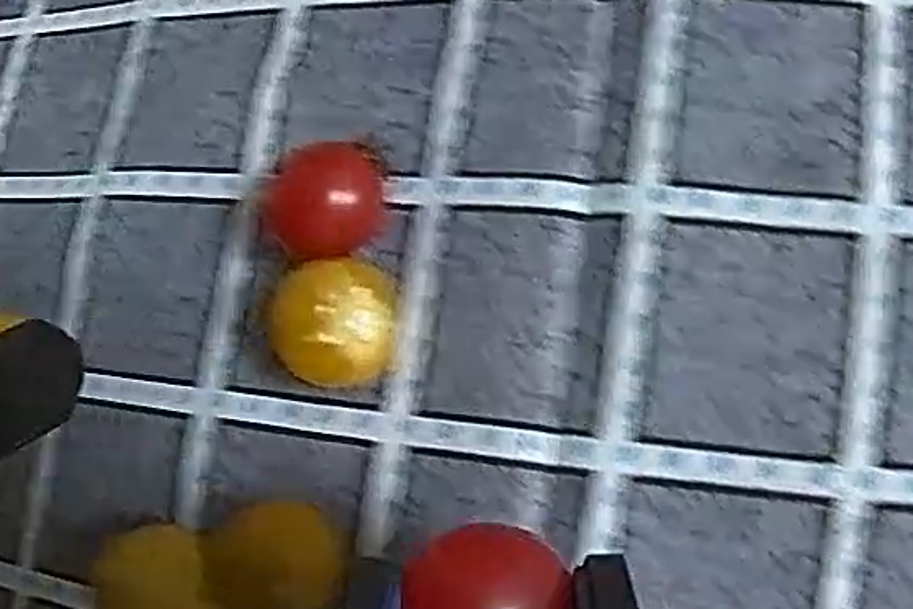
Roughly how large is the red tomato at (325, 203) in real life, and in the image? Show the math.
Physical size ≈ 2.2 cm
Opposite edges: (262, 203), (385, 203)
Size in pixels = 385 - 262 = 123 px
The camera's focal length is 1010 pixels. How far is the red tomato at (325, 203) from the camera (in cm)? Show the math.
Depth = focal length · physical size / size in pixels = 1010 · 2.2 / 123 = 18.1 cm
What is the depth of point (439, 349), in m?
0.176
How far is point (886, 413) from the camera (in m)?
0.151
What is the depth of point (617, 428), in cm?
16.3
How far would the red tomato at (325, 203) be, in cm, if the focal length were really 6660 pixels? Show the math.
Depth = focal length · physical size / size in pixels = 6660 · 2.2 / 123 = 119.1 cm
